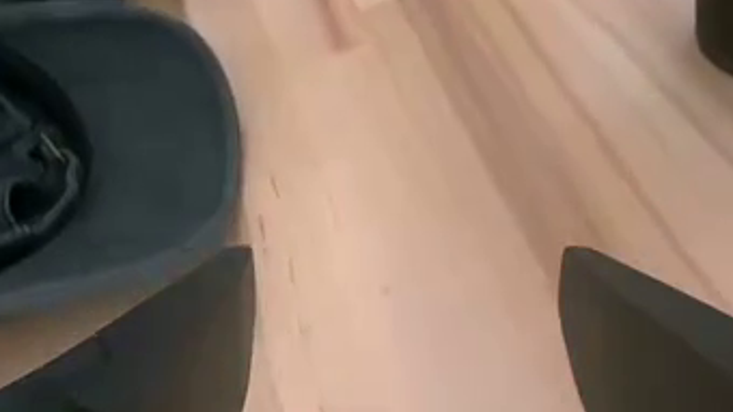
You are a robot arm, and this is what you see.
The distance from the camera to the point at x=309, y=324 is 0.282m.
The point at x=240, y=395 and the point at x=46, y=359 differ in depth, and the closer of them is the point at x=240, y=395.
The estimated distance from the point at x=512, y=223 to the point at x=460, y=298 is 0.040m.
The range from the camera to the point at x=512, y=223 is 0.290m.
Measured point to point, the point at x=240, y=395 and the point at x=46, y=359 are 0.237m apart.
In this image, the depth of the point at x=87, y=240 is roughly 0.302m.
